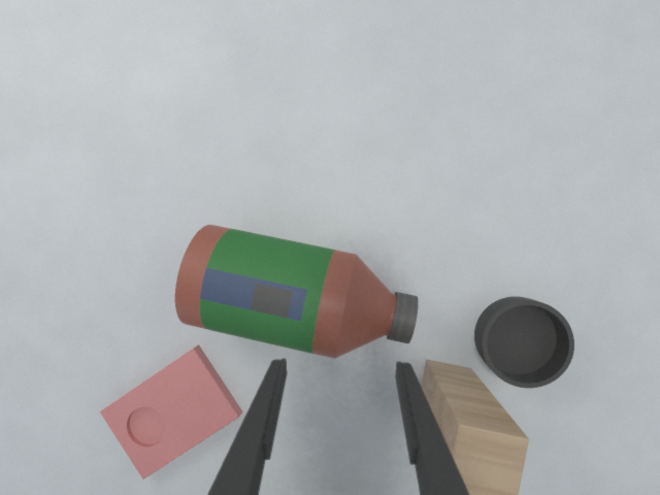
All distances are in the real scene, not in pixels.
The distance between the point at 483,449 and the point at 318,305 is 4.1 inches.
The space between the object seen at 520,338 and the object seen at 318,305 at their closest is 1.9 inches.
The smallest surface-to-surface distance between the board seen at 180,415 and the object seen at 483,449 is 5.0 inches.
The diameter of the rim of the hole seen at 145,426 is 1.2 inches.
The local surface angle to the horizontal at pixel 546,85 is 0 deg.
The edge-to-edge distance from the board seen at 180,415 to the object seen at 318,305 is 1.2 inches.
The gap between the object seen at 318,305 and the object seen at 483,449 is 1.0 inches.
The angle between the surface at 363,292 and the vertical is 44 deg.
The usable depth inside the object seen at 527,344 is 0.6 inches.
